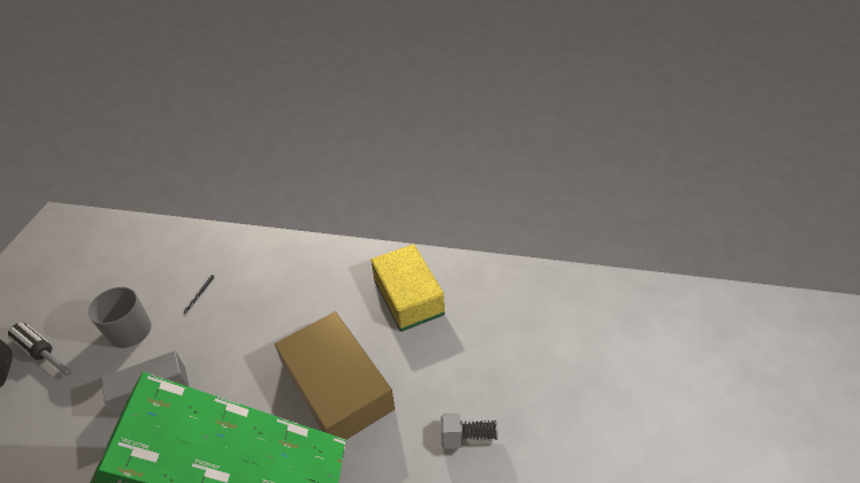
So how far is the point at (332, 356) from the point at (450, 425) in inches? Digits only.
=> 5.6
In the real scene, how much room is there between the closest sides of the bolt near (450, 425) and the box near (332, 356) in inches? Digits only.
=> 2.0
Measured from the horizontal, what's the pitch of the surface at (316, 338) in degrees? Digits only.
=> 0
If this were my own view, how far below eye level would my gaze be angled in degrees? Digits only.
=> 46
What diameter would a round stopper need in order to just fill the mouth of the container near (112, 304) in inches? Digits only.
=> 2.0
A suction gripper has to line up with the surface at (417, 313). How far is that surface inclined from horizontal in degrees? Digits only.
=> 90
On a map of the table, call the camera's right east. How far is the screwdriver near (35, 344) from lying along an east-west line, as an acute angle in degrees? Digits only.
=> 35
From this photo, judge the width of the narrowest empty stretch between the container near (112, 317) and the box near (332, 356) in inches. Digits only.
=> 6.6
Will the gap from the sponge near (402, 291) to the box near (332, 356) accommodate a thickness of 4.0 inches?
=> No.
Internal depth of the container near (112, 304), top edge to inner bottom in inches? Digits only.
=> 1.8
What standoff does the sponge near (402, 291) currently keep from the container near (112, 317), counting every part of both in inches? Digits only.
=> 10.4
